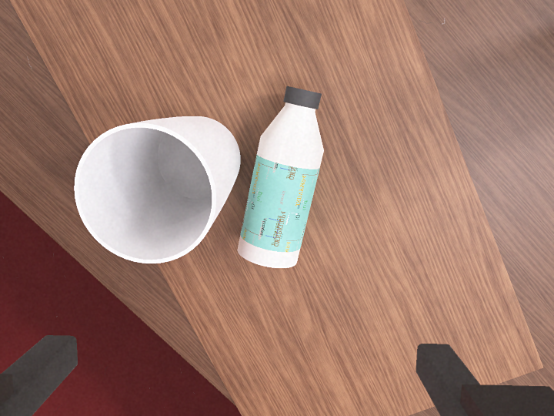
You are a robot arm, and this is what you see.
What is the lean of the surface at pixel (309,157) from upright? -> 53 degrees
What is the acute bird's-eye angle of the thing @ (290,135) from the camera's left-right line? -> 78 degrees
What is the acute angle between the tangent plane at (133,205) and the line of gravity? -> 2 degrees
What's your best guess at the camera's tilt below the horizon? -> 75 degrees
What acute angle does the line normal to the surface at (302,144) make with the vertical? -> 32 degrees
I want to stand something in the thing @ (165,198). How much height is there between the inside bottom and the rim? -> 14.7 centimetres
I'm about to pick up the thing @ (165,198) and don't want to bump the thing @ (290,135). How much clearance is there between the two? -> 1.3 centimetres
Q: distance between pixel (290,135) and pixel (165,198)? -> 12.5 centimetres
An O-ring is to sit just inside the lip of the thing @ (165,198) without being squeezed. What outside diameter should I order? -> 8.3 centimetres
